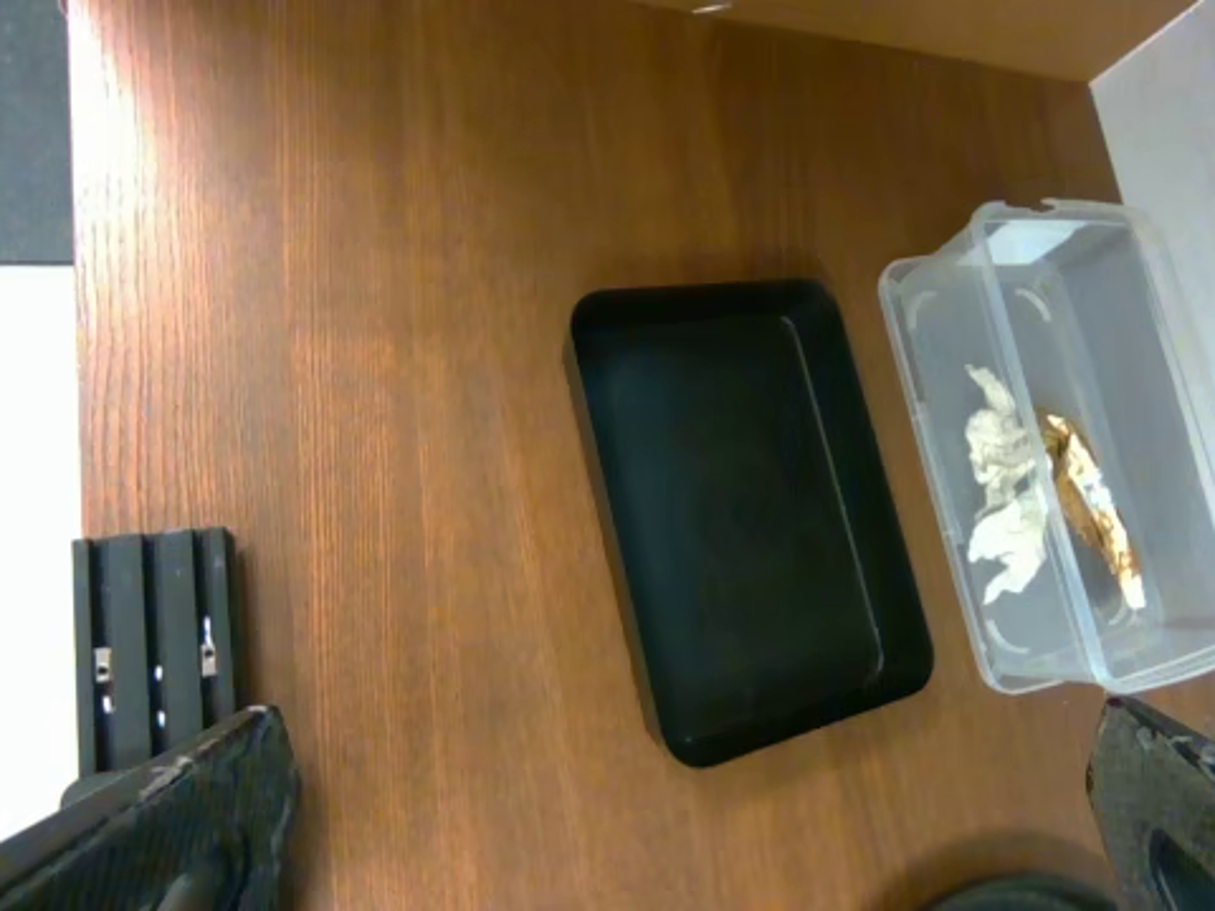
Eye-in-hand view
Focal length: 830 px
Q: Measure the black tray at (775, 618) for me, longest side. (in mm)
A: 279 millimeters.
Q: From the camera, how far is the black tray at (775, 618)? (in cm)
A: 51 centimeters.
